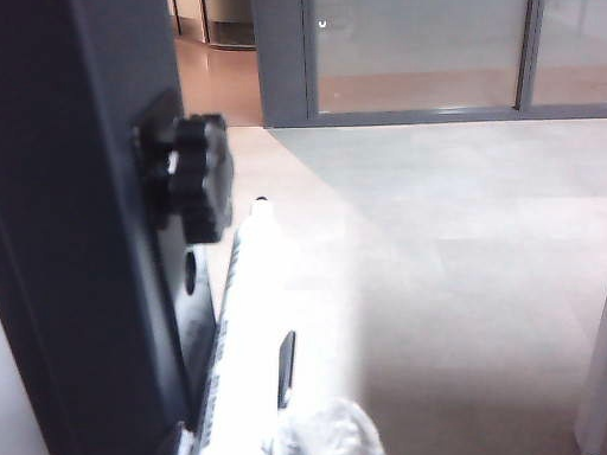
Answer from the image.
What's the distance between the point at pixel [248, 344] and the point at [33, 85] in m? Digits only.
0.07
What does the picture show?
It shows an indoor space with a pale floor and dark-framed glass panels, seen past a dark post with a black knob.
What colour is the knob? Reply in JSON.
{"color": "black"}
Let me know the depth of the point at [459, 84]. [m] Digits only.
2.81
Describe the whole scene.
A dark upright post with a black ribbed knob stands close to the camera on the left, beside a very bright, overexposed white surface. Behind them is a pale floor leading to glass panels in dark grey frames. An opening at the top left shows a reddish-brown floor beyond.
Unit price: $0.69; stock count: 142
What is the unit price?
The unit price is $0.69.
From the camera, how far is the point at pixel [248, 344] in m? Digits only.
0.11
The point at [33, 85] and the point at [480, 166]: which is further from the camera?
point at [480, 166]
